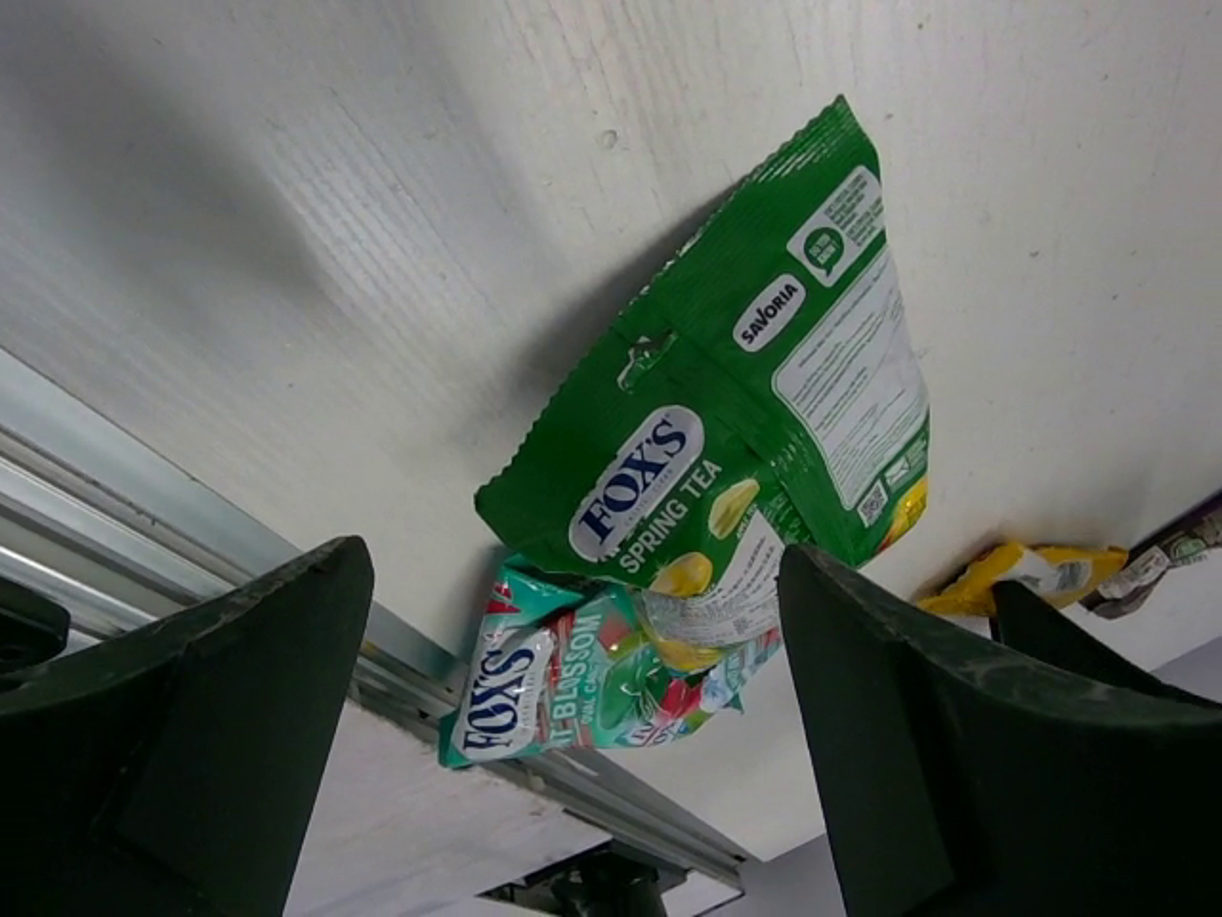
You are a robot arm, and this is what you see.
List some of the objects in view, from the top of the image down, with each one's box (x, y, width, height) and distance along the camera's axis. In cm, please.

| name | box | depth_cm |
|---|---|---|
| green candy bag | [475, 97, 453, 551] | 18.3 |
| teal candy bag | [439, 558, 342, 210] | 28.0 |

